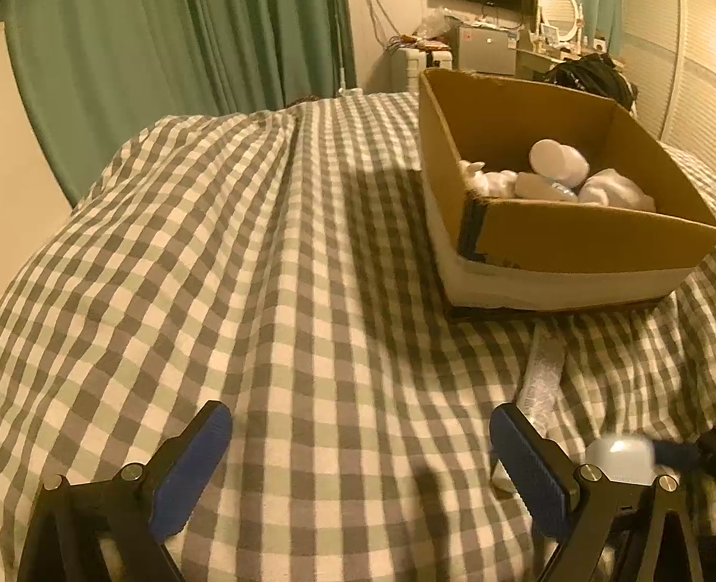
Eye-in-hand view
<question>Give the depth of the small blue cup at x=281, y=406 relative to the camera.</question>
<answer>I don't see a small blue cup.</answer>
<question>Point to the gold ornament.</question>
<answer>I don't see any gold ornament in this image.</answer>
